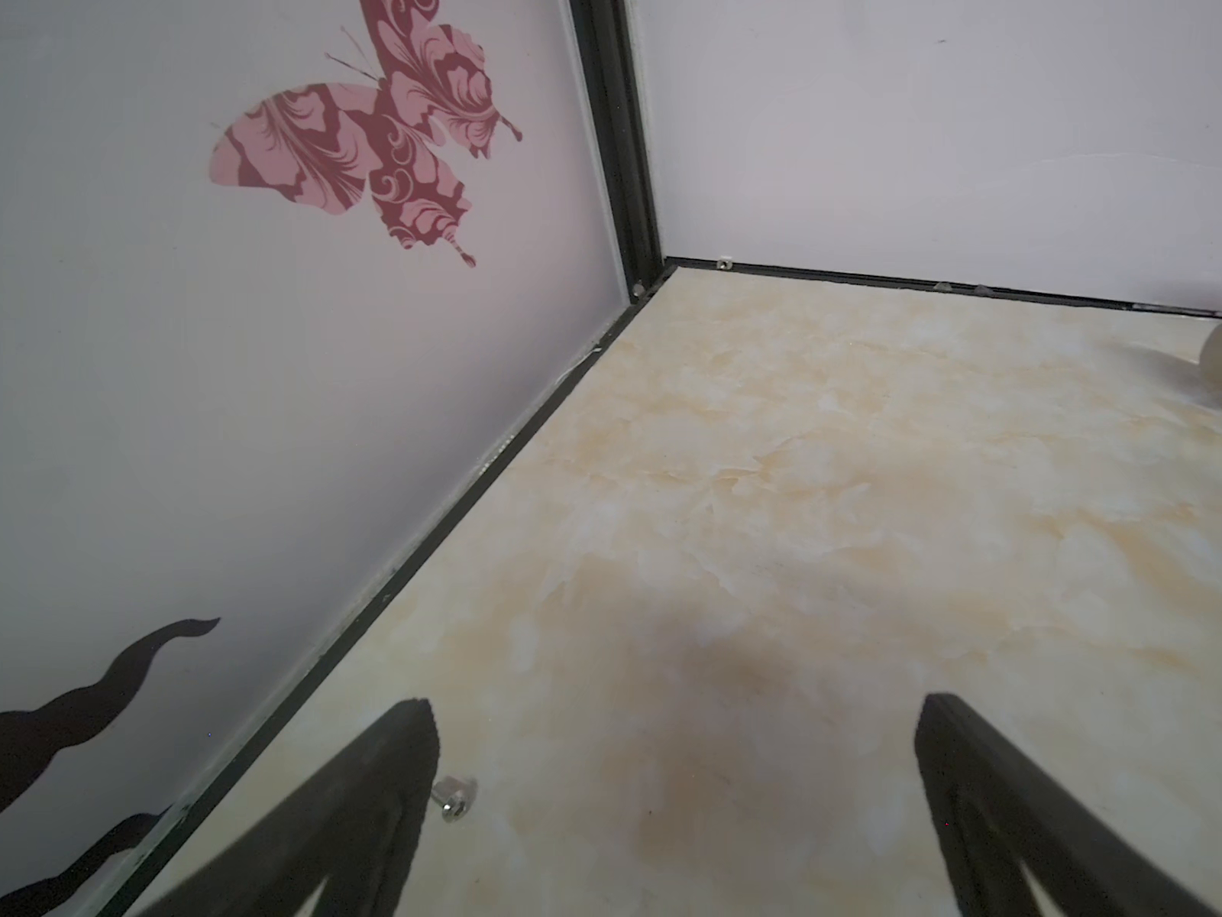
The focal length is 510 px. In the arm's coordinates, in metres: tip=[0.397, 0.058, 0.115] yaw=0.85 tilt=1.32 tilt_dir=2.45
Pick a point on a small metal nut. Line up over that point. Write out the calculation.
Small metal nut: pixel (456, 798)
Where the gripper would land: (710, 866)
Offset right in the image ≈ -0.090 m
Offset up in the image ≈ 0.021 m
Image right, in the arm's axes = (cos(yaw), sin(yaw)) = (cos(0.85), sin(0.85)) = (0.660, 0.751)
Image up, in the arm's axes = (-sin(yaw), cos(yaw)) = (-0.751, 0.660)
Move = offset right · image right + offset up · image up = -0.090 · (0.660, 0.751) + 0.021 · (-0.751, 0.660) = (-0.075, -0.054) m
Goal = tip + move = (0.397, 0.058) + (-0.075, -0.054) = (0.322, 0.004) m
Length of the move = √((-0.075)² + (-0.054)²) = 0.092 m
Already lined up (within 0.02 m)? 0.092 ≥ 0.02, so no
